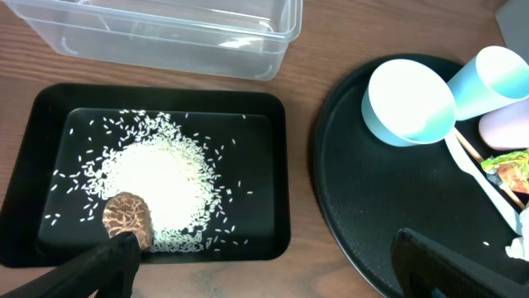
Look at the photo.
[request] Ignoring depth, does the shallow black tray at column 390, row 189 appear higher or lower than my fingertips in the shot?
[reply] Higher.
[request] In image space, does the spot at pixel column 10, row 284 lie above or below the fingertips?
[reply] Below.
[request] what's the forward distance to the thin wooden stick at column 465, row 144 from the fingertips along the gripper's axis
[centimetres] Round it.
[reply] 27
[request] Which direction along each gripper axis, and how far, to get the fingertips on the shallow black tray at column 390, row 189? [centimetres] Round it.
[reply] 16 right / 12 down / 21 forward
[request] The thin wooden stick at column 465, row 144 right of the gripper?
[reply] Yes.
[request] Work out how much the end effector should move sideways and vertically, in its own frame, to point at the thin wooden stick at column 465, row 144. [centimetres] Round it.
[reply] 28 right / 9 down
